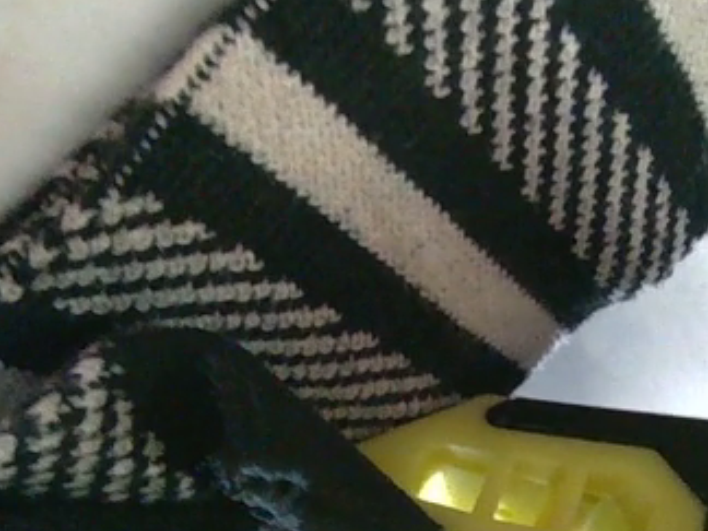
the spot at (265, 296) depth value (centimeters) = 10.4
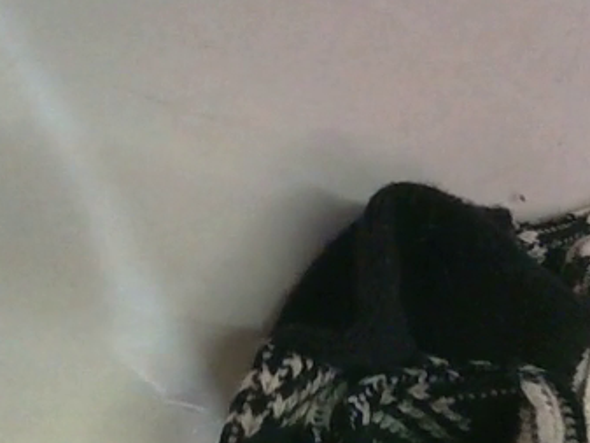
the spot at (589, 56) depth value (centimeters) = 9.9
